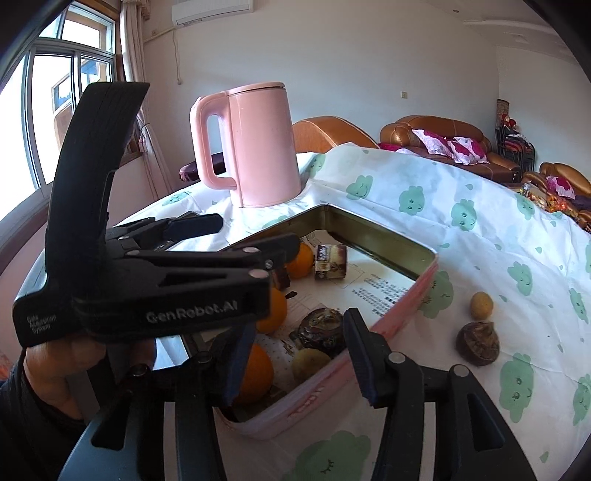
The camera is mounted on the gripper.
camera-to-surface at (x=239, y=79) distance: 168 centimeters
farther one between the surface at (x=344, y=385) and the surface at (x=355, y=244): the surface at (x=355, y=244)
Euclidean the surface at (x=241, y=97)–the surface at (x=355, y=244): 28 centimeters
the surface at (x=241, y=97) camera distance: 28 centimeters
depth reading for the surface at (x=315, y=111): 205 centimeters
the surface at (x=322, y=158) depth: 43 centimeters
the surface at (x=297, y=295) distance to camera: 21 centimeters
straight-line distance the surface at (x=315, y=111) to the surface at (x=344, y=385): 251 centimeters
